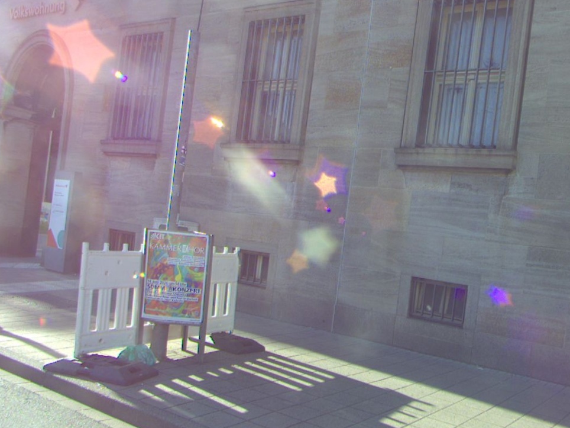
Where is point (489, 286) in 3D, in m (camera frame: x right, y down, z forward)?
(2.51, 0.85, 6.86)

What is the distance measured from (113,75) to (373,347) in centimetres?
777

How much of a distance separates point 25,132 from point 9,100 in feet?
2.47

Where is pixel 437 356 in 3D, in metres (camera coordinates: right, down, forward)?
(1.93, 1.74, 7.15)

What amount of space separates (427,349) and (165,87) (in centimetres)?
681

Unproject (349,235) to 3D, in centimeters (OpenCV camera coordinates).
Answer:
(93, 30, 827)

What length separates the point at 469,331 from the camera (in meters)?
6.94

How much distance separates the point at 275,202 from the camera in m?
9.26

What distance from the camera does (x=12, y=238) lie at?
15.3 m

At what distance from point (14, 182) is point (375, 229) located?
34.5 ft

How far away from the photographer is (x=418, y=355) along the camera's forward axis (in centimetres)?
724

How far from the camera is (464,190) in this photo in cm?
721

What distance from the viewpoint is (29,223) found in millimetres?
15846

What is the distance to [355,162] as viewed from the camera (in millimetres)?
8349

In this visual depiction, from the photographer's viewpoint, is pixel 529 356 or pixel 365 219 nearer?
pixel 529 356

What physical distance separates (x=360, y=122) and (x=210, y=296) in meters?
3.65

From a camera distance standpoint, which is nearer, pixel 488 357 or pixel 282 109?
pixel 488 357

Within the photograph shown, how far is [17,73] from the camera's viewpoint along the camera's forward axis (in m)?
15.0

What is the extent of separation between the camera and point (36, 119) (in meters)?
15.5

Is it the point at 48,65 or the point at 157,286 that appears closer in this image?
the point at 157,286

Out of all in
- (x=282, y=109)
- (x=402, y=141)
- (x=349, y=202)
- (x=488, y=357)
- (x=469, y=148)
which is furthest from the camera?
(x=282, y=109)

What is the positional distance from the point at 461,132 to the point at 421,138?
64cm

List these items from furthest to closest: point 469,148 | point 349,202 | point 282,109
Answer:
point 282,109, point 349,202, point 469,148
